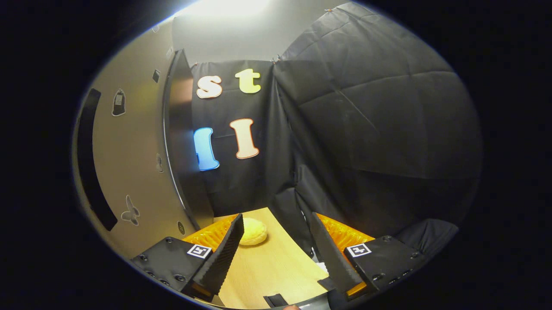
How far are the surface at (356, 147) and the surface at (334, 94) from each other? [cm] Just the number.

27.5

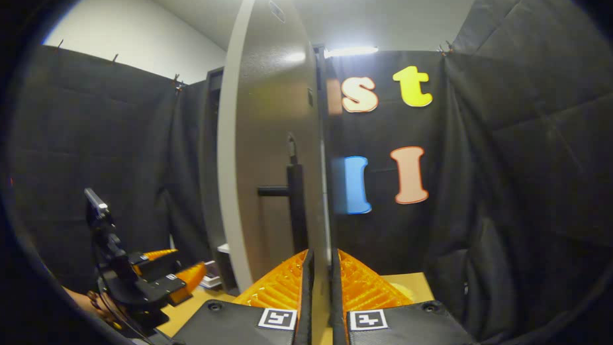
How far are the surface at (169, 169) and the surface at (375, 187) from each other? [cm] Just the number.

115.1

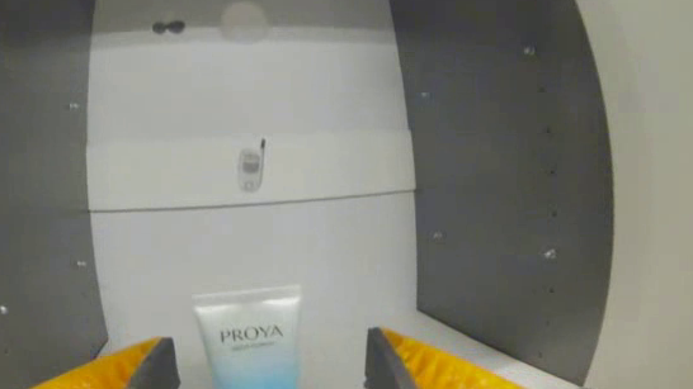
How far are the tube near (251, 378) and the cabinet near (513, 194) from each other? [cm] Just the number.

25.7

